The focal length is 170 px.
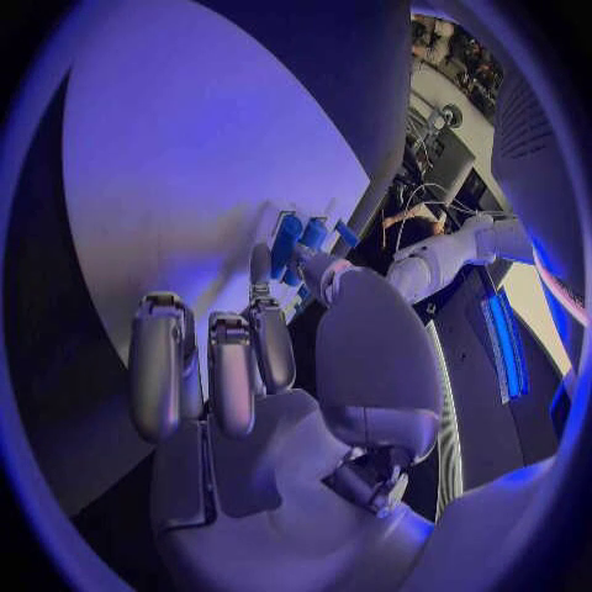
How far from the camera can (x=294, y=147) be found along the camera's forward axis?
9.8 centimetres

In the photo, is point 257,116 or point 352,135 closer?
point 257,116

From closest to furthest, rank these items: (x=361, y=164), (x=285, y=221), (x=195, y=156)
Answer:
1. (x=195, y=156)
2. (x=285, y=221)
3. (x=361, y=164)

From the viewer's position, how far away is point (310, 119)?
90 mm

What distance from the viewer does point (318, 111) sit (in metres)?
0.090

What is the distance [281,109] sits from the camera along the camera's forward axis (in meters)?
0.071

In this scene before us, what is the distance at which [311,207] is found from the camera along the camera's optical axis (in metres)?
0.170

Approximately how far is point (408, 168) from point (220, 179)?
0.831 meters

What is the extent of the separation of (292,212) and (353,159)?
0.419ft

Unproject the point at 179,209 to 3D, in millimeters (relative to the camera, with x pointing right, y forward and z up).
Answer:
(-54, 64, 33)

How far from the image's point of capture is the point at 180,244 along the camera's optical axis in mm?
76

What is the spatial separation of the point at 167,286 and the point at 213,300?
4.9cm

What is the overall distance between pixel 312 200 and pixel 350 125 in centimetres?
7.6

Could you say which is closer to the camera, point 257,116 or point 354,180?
point 257,116

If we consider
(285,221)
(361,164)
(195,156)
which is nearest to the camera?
(195,156)

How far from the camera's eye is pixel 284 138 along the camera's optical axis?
8.7cm

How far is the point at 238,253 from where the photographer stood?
0.398 ft

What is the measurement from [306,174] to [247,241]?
68 millimetres

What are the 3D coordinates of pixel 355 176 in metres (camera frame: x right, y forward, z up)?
(0.096, 0.219, 0.145)

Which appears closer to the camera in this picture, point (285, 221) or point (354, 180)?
point (285, 221)

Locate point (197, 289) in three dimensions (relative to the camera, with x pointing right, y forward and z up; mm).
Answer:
(-67, 106, 4)

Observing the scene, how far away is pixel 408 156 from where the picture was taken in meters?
0.499

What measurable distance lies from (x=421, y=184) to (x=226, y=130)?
85.5cm
